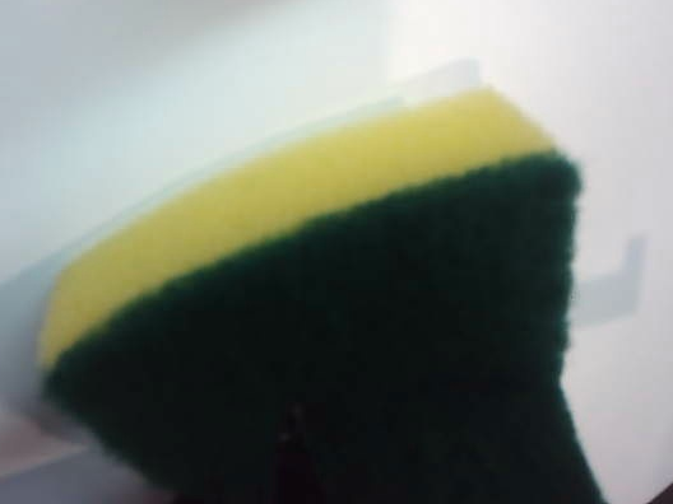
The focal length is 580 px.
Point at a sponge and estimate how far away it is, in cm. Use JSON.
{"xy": [366, 280], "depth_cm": 8.7}
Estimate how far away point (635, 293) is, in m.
0.123
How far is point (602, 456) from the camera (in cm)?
13.1
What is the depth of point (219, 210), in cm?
8.4
